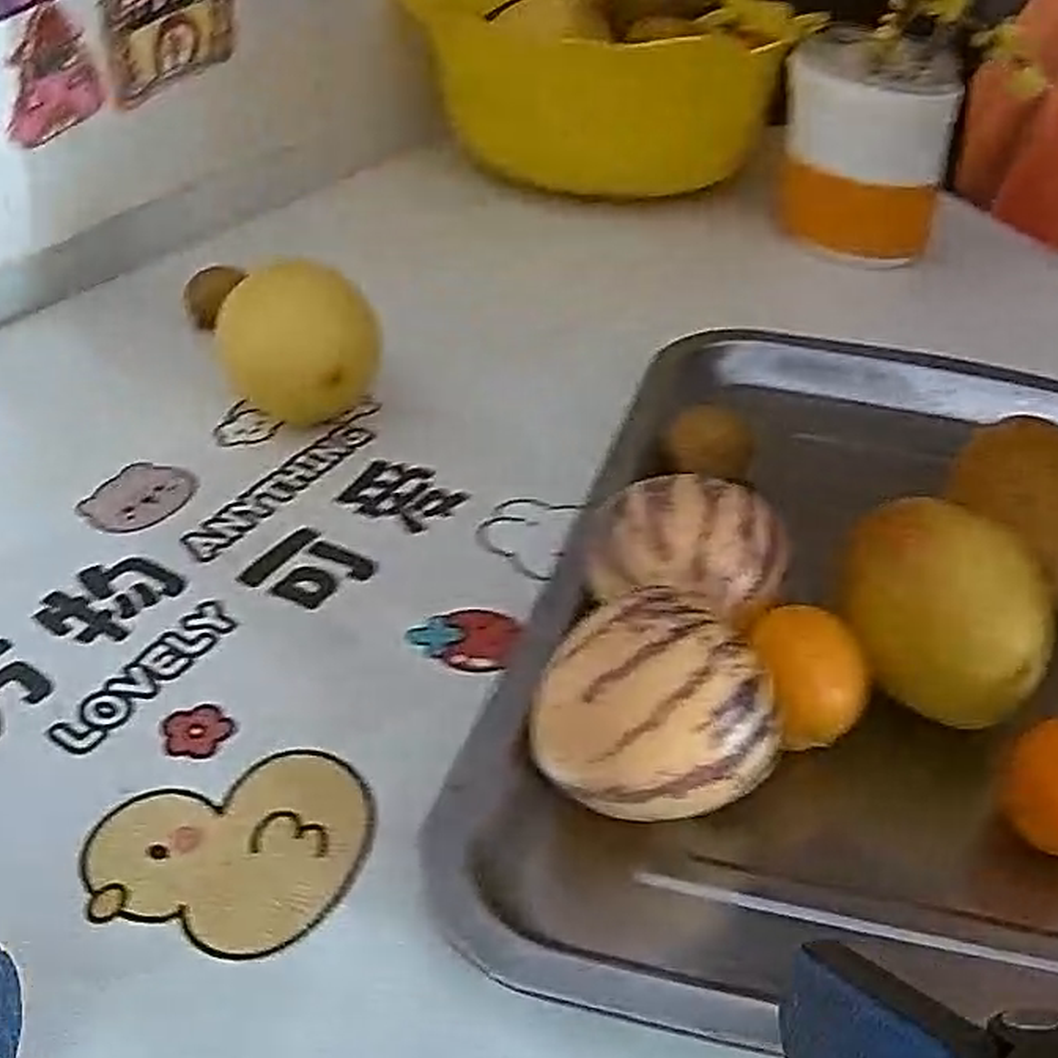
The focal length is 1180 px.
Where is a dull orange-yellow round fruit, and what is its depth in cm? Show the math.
Pixel: (810, 651)
Endpoints: (793, 604), (836, 738)
Size in pixels = √((836 - 793)² + (738 - 604)²) = 141 px
True size ≈ 3.4 cm
Depth = focal length × true size / size in pixels = 1180 × 3.4 / 141 = 28.5 cm
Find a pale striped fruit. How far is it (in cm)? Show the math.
Pixel: (652, 707)
Endpoints: (569, 632), (735, 798)
Size in pixels = √((735 - 569)² + (798 - 632)²) = 235 px
True size ≈ 5.2 cm
Depth = focal length × true size / size in pixels = 1180 × 5.2 / 235 = 26.1 cm
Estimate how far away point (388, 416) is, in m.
0.409
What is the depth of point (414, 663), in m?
0.315
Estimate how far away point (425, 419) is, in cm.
40.7
